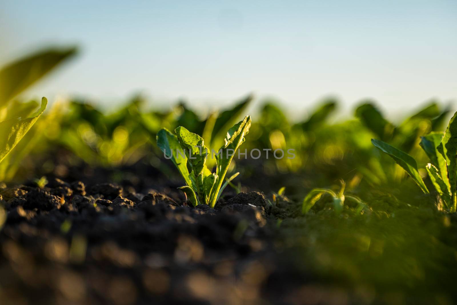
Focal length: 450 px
length (the green leaf @ (227,157)) (cm)	9.3
width of the small green sprout @ (197,159) in scene (cm)	7.3
depth reading for the blurred green leaf @ (174,153) (cm)	44.8
